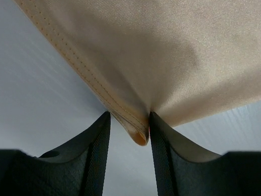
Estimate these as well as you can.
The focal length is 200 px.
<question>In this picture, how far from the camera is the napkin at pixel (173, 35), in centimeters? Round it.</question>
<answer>roughly 11 centimeters</answer>
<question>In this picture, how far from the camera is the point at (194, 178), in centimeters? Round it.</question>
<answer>roughly 5 centimeters</answer>
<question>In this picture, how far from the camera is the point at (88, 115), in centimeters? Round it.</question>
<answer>roughly 15 centimeters</answer>
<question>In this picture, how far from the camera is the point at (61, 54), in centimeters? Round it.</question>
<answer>roughly 11 centimeters</answer>
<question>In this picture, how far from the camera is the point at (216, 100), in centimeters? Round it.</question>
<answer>roughly 14 centimeters</answer>
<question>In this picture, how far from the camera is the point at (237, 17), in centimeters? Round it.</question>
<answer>roughly 10 centimeters</answer>
